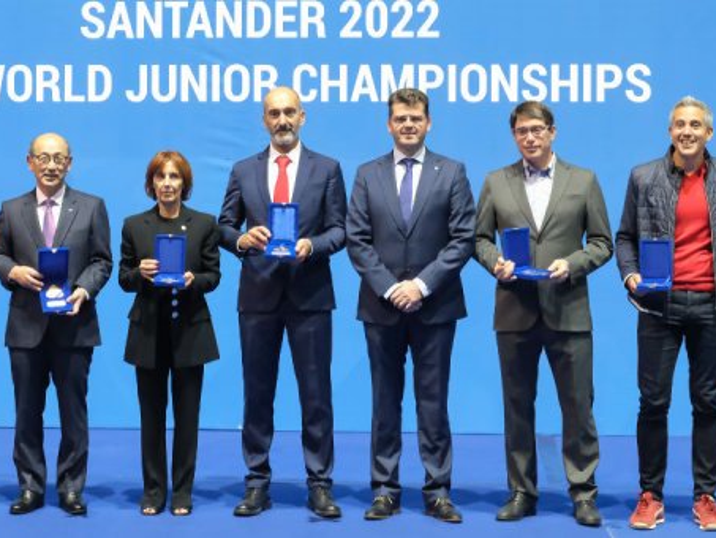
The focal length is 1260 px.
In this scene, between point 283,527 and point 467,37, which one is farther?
point 467,37

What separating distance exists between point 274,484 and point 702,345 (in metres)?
1.98

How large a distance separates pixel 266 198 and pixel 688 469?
8.33ft

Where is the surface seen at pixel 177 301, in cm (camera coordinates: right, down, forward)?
(-72, 13, 500)

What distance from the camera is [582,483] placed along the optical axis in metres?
5.00

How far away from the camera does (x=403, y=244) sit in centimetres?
497

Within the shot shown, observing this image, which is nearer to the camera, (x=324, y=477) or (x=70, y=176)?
(x=324, y=477)

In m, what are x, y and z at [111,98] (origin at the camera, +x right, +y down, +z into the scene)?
(-1.36, -0.94, 6.92)

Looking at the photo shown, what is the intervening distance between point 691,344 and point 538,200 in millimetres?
819

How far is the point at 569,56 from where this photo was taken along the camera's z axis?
6.78 meters

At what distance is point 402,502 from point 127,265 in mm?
1504

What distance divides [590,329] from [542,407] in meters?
2.08

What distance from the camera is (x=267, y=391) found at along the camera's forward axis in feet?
16.8

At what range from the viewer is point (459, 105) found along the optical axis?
6.85 meters

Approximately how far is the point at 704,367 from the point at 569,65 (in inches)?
93.7

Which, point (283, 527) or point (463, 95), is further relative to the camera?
point (463, 95)

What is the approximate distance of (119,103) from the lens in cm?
692

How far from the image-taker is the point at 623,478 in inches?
230

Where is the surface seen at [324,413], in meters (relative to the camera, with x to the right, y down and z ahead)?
(-0.14, 0.59, 5.14)

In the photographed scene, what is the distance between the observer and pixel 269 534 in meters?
4.76

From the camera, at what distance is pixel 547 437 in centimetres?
692
